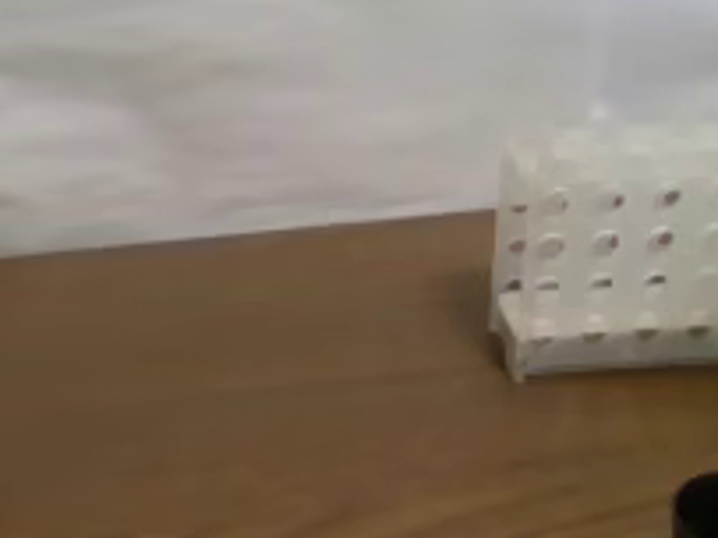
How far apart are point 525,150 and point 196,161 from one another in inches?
8.20

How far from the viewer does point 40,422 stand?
1.531 ft

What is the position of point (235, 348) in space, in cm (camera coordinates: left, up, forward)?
(5.8, -3.7, 52.8)

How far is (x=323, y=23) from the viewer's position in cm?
61.1

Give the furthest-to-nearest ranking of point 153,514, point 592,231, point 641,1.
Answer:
point 641,1 → point 592,231 → point 153,514

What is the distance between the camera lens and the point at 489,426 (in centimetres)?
46.9

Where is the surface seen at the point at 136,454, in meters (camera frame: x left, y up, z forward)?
(0.089, -0.074, 0.445)

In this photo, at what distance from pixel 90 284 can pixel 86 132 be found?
82 mm

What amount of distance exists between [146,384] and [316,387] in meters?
0.07

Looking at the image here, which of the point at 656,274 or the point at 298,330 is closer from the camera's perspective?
the point at 656,274

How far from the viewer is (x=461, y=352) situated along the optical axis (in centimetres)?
52.5

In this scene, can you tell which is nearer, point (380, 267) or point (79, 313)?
point (79, 313)

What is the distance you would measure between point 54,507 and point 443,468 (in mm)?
148

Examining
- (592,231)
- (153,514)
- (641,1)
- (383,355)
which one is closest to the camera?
(153,514)

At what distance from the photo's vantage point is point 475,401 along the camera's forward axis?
0.49 metres

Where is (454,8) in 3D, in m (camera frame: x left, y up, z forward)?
(-0.047, 0.134, 0.624)

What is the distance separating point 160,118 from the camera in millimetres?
611

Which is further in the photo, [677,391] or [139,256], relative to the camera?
[139,256]

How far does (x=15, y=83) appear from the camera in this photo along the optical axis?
585mm

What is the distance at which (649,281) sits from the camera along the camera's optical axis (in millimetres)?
495

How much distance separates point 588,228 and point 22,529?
0.25 meters

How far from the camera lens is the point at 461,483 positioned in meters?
0.43

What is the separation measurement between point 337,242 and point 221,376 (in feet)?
0.51
